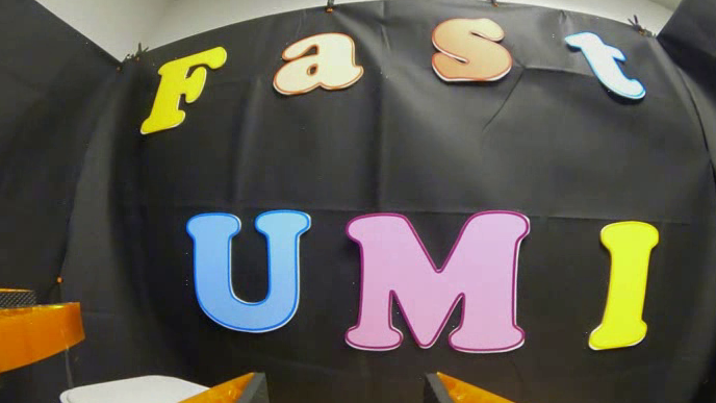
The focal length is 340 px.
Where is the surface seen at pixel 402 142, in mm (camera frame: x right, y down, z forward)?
(98, -149, 722)

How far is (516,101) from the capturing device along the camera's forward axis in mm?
692

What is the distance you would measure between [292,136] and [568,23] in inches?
36.88

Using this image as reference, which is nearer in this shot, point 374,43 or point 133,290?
point 133,290

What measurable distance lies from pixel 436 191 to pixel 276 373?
58.3 centimetres

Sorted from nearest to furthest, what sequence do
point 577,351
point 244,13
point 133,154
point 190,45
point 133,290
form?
point 577,351, point 133,290, point 133,154, point 190,45, point 244,13

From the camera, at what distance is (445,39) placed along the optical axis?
0.805m

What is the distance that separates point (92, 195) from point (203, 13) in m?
1.111

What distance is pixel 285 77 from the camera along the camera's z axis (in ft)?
2.808

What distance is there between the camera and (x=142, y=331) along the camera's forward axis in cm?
62.3

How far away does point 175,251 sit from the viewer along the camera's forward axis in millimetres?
696

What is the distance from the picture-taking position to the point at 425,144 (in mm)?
707

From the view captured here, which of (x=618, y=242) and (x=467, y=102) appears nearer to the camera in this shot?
(x=618, y=242)

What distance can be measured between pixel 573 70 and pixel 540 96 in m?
0.174

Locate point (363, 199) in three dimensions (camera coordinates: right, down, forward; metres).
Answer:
(0.013, -0.005, 0.706)

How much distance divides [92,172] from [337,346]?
0.753 m

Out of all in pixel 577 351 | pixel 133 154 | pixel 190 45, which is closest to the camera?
pixel 577 351

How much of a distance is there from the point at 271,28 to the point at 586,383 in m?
1.387

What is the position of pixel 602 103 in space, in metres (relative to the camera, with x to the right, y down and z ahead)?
(0.617, -0.297, 0.641)

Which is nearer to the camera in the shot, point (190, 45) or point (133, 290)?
point (133, 290)

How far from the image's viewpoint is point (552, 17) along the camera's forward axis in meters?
0.748

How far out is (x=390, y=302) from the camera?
2.063ft

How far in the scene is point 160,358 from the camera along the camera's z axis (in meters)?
0.630
